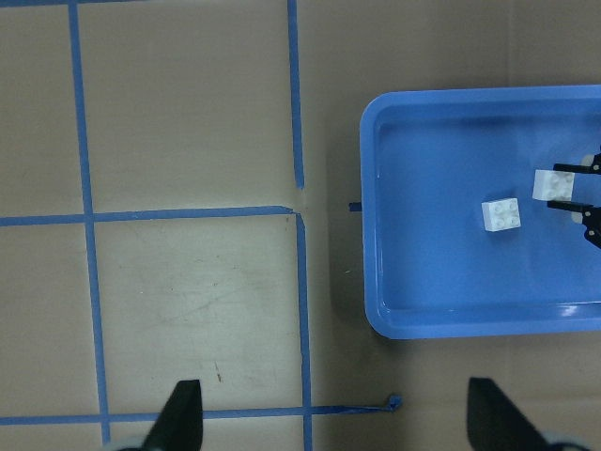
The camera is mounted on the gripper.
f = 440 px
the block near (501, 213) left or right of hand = right
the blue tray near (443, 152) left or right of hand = right
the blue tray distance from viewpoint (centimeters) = 49.1
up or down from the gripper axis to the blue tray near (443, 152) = up
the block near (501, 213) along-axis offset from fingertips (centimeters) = 32.3
